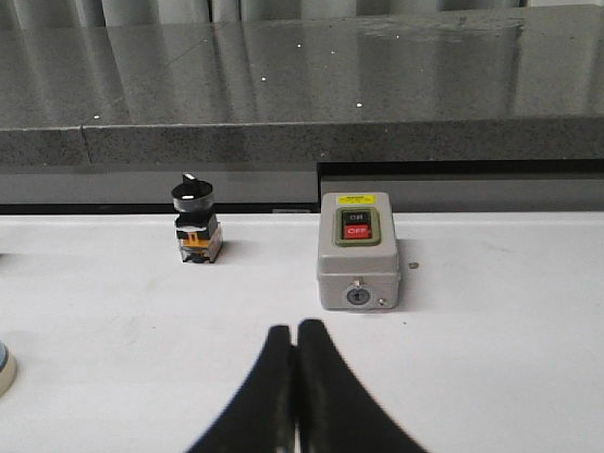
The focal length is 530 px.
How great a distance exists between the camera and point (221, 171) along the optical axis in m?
0.525

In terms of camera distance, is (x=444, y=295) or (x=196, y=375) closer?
(x=196, y=375)

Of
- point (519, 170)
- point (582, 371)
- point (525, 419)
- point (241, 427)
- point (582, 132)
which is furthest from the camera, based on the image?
point (519, 170)

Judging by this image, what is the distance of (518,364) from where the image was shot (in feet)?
1.133

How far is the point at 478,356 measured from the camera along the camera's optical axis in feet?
1.158

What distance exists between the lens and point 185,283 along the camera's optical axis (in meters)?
0.441

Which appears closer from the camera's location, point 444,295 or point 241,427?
point 241,427

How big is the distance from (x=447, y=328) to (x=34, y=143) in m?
0.410

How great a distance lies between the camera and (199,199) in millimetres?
437

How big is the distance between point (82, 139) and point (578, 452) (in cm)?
46.0

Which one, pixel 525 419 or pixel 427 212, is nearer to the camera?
pixel 525 419

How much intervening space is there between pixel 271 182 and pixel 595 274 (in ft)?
0.953

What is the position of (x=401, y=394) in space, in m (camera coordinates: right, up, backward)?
(0.060, -0.102, -0.329)

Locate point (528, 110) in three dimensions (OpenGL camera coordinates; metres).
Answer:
(0.199, 0.102, -0.478)

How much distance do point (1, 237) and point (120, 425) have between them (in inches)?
11.52

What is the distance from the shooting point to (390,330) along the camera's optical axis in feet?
1.245

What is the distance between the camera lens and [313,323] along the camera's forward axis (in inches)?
4.32

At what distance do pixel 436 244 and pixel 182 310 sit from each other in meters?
0.225

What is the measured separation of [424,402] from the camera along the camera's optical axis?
32.3cm

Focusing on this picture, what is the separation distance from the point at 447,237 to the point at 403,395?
0.192 meters

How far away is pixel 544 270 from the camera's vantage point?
17.02 inches

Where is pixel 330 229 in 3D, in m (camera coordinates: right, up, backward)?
(0.022, -0.002, -0.408)

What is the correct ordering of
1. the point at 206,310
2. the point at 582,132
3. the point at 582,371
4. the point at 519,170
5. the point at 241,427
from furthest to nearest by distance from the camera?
the point at 519,170 → the point at 582,132 → the point at 206,310 → the point at 582,371 → the point at 241,427
